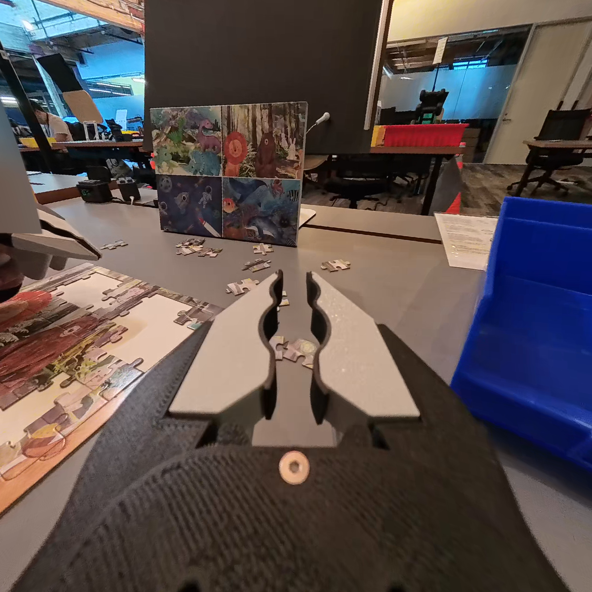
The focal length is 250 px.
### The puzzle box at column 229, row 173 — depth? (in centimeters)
45

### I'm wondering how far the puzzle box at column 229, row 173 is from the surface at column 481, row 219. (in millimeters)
545

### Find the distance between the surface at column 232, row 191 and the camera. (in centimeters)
46

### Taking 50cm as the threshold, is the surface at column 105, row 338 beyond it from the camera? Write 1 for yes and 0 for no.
0

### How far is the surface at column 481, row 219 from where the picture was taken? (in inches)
22

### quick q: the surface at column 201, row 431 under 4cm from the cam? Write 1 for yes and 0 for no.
0

